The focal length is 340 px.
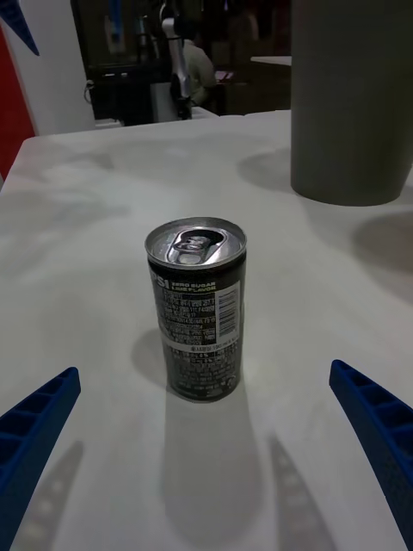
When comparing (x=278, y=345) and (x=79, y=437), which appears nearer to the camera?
(x=79, y=437)

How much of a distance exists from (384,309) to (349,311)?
2.9cm

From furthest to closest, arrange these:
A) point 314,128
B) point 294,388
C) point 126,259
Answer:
1. point 314,128
2. point 126,259
3. point 294,388

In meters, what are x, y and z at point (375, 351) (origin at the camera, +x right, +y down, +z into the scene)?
(0.122, 0.052, 0.237)

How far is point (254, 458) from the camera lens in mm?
176

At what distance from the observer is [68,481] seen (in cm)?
16.7

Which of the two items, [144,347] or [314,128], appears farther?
[314,128]

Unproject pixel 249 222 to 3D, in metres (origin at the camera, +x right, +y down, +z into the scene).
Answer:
(0.057, -0.067, 0.412)

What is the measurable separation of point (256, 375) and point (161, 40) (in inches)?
99.13

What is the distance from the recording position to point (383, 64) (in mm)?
339

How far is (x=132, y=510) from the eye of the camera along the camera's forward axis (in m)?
0.156

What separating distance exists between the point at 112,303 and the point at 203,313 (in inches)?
5.68

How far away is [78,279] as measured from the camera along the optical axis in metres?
0.318

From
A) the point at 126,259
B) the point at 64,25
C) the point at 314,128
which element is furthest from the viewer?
the point at 64,25

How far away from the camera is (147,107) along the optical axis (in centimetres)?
220.6

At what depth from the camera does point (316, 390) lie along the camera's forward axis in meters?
0.211

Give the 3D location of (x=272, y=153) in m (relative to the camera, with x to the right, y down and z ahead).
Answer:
(0.132, -0.236, 0.640)

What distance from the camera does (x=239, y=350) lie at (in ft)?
0.657

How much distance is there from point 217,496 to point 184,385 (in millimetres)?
60

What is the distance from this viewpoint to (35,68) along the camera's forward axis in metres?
2.100

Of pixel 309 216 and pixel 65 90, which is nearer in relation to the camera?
pixel 309 216

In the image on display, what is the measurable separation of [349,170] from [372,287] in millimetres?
185

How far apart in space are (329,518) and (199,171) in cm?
51.4
